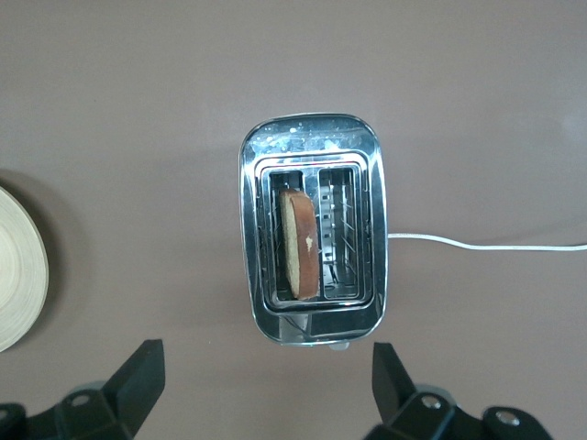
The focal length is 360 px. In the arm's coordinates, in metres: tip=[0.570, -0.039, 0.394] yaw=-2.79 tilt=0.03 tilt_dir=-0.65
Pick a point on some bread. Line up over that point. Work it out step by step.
Bread: at (298, 217)
Going straight down, the gripper lands at: (287, 262)
Offset right in the picture ~ 0.013 m
Offset up in the picture ~ 0.049 m
Picture right, in the arm's axes = (cos(yaw), sin(yaw)) = (cos(-2.79), sin(-2.79)) = (-0.939, -0.344)
Picture up, in the arm's axes = (-sin(yaw), cos(yaw)) = (0.344, -0.939)
Move = offset right * picture right + offset up * picture up = 0.013 * (-0.939, -0.344) + 0.049 * (0.344, -0.939) = (0.005, -0.050) m
New position = tip + move = (0.570, -0.039) + (0.005, -0.050) = (0.575, -0.089) m
Length of the move = sqrt(0.005**2 + (-0.050)**2) = 0.050 m
Lined up before moving (within 0.02 m)? 0.050 >= 0.02, so no
